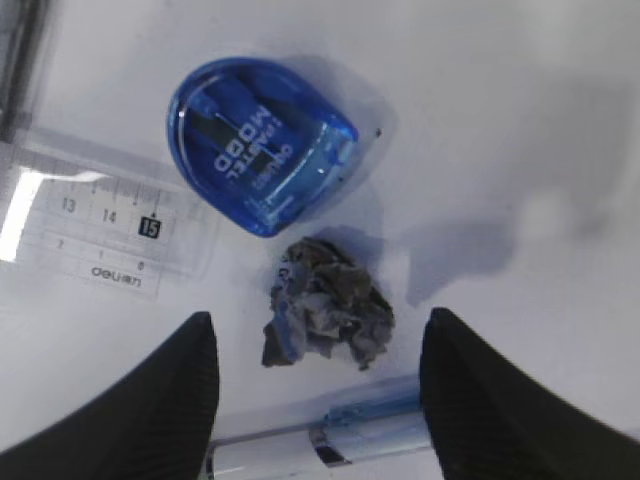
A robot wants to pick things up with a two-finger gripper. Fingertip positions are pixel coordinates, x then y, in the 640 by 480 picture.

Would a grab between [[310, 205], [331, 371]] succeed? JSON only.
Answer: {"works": true}

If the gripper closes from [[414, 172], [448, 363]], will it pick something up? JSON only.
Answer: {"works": false, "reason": "misses"}

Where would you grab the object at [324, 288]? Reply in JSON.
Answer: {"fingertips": [[315, 385], [336, 198]]}

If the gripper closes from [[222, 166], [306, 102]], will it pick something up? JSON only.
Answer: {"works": false, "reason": "too_narrow"}

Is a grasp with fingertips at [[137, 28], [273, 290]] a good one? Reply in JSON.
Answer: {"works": false, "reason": "blocked"}

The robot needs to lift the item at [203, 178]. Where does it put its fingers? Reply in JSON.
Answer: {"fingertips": [[189, 239], [350, 33]]}

